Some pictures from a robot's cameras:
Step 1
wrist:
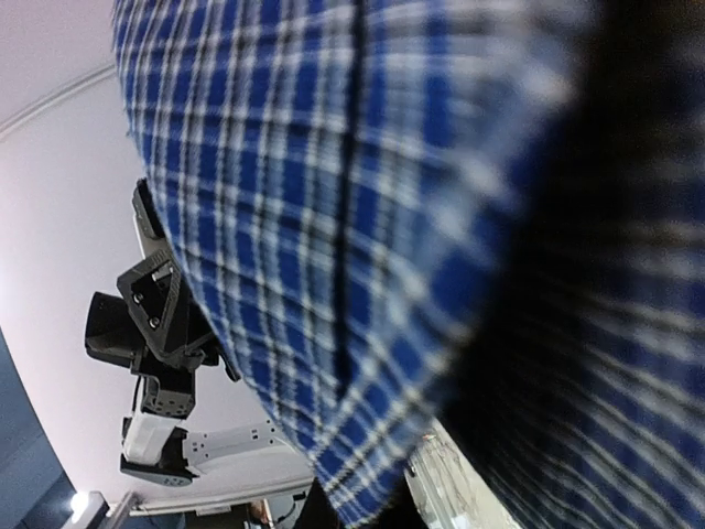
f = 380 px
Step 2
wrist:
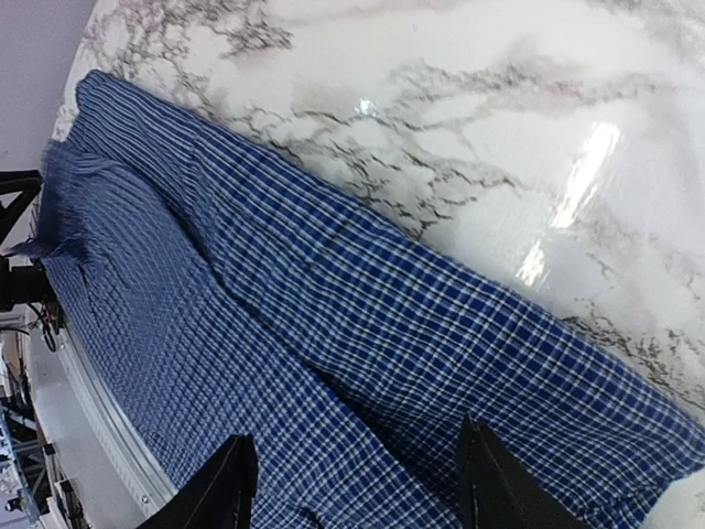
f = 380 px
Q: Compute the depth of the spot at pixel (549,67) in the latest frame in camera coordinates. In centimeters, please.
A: 12.8
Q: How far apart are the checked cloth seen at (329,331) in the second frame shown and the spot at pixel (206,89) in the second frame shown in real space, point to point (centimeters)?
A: 20.1
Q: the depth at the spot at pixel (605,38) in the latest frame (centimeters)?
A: 11.3
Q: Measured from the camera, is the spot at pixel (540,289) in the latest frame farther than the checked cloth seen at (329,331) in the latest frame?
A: no
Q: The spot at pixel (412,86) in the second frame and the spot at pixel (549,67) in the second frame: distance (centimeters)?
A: 6.3
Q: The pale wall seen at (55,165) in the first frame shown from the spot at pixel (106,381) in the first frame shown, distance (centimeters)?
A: 51.2
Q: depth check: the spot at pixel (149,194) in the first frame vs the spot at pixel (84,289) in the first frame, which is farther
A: spot at pixel (84,289) in the first frame
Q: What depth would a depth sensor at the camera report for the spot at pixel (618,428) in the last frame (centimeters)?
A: 10.2
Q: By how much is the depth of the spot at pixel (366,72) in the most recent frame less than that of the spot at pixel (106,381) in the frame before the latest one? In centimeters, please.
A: 56.5
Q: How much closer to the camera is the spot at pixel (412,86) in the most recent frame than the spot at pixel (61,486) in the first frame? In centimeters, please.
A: 172.9
